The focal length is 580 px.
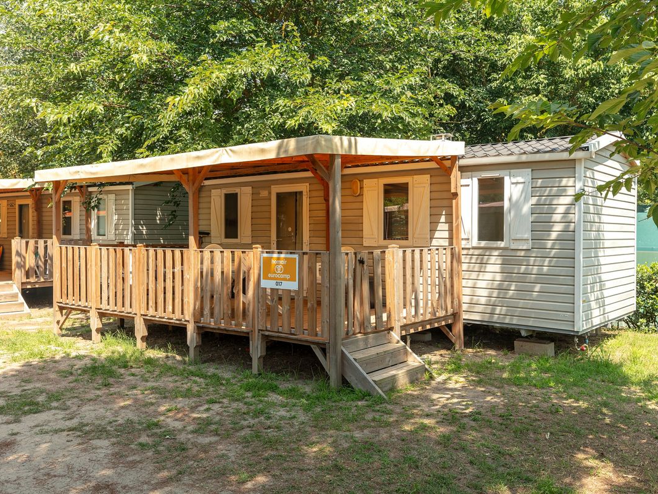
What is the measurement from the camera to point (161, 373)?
24.3 ft

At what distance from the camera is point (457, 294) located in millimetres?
8642

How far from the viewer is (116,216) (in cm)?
1575

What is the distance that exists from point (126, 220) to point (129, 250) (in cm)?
733

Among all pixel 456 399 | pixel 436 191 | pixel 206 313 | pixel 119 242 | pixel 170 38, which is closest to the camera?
pixel 456 399

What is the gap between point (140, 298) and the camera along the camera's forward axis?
8.46 meters

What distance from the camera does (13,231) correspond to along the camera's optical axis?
18452mm

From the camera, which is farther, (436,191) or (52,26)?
(52,26)

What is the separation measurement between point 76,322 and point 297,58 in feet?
21.9

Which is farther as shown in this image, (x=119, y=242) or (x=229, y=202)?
(x=119, y=242)

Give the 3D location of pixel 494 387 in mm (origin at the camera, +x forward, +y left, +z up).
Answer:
(6806, -1930, -1632)

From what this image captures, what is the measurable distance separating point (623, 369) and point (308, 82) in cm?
770

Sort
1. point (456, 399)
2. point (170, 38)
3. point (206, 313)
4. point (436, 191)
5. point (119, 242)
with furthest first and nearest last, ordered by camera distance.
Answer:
point (119, 242), point (170, 38), point (436, 191), point (206, 313), point (456, 399)

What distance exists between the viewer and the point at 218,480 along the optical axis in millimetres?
4270

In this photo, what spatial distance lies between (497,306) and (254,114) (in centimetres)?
585

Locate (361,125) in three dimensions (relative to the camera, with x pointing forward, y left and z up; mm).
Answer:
(11995, -658, 2488)

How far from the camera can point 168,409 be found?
6.00 m

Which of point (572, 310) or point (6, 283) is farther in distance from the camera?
point (6, 283)

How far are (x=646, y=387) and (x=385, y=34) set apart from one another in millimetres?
9258

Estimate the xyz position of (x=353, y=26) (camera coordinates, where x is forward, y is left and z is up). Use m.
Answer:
(12.99, -0.55, 4.90)

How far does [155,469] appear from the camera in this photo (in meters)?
4.48

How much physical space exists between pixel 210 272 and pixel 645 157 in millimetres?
5518

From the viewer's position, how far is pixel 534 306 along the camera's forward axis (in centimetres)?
838
